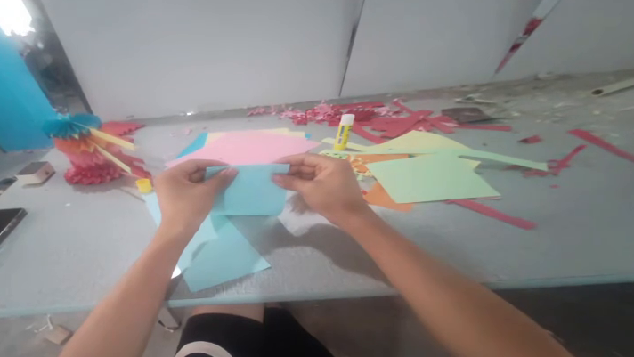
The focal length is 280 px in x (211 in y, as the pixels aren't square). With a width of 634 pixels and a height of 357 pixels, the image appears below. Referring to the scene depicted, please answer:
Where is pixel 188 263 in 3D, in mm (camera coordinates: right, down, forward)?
(-158, 143, 322)

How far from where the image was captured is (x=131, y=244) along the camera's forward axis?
1.113 ft

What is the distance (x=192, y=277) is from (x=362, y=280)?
0.20m

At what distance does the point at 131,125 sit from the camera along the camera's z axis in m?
0.83

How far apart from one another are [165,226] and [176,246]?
32mm

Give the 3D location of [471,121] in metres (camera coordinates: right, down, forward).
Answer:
(0.346, -0.169, 0.912)

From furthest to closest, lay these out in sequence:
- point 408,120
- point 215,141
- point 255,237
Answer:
point 408,120
point 215,141
point 255,237

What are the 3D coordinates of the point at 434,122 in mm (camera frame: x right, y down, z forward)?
(263, -170, 888)

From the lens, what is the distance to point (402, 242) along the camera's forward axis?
33.0 centimetres

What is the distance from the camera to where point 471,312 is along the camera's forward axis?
293 millimetres

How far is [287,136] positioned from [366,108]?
31.3 cm

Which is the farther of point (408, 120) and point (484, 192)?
point (408, 120)

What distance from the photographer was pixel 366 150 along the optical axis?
695 millimetres

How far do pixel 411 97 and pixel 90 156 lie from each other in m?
0.98

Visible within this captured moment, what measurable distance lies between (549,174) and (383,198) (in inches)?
11.79

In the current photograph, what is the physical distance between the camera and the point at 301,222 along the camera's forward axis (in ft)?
1.44

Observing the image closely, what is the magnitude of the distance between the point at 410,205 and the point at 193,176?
340 mm

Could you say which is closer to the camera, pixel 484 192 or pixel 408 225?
pixel 408 225

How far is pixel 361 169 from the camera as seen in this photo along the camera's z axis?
0.61 m

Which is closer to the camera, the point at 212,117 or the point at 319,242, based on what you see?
the point at 319,242

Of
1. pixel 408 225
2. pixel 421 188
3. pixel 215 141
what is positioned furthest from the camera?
pixel 215 141

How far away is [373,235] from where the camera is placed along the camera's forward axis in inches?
13.06

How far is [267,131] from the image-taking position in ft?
2.67
